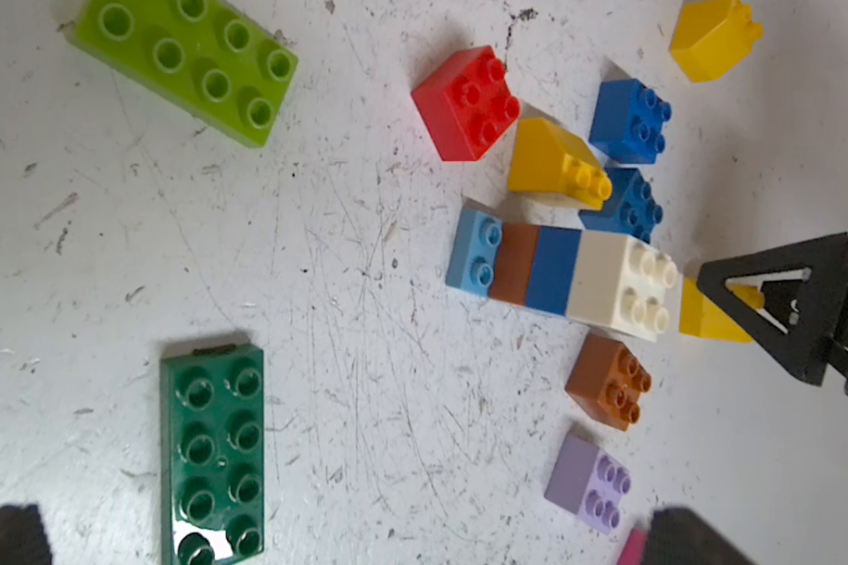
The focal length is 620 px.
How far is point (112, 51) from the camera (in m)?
0.169
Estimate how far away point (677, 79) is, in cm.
36.1
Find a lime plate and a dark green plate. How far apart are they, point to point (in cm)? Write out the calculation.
Lime plate: pixel (184, 48), depth ≈ 18.1 cm
Dark green plate: pixel (213, 461), depth ≈ 19.2 cm
Difference across the image ≈ 11.7 cm
Depth difference = 19.2 − 18.1 = 1.1 cm
Distance = √(difference across the image² + depth difference²) = √(11.7² + 1.1²) = 11.8 cm
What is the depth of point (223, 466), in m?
0.192
